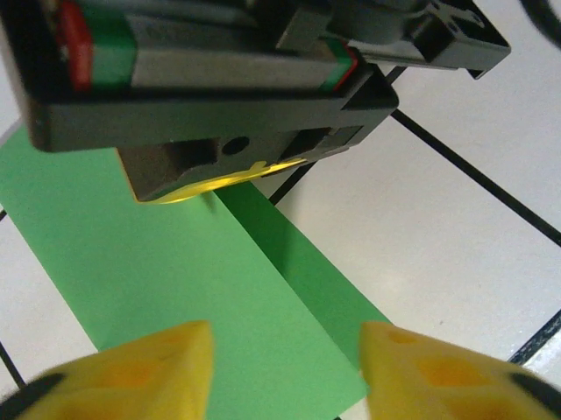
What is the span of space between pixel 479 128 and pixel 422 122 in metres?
0.020

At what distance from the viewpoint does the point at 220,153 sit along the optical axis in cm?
6.6

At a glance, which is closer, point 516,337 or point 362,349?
point 362,349

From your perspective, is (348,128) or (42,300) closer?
(348,128)

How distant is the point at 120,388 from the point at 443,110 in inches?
5.35

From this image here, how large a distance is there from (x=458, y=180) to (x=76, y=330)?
0.568 feet

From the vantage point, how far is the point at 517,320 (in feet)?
0.380

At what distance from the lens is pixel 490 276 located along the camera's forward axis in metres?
0.120

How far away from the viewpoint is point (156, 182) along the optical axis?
0.255 ft

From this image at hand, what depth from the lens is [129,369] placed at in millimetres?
72

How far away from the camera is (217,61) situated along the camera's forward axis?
41 millimetres

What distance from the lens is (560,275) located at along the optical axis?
0.115 metres

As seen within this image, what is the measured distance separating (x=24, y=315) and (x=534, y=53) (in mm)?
245

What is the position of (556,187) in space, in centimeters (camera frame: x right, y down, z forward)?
(9.7, -0.9, 11.9)

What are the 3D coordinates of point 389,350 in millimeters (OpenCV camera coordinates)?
(23, 29, 73)

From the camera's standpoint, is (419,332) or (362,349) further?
(419,332)

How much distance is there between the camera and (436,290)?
0.123 m
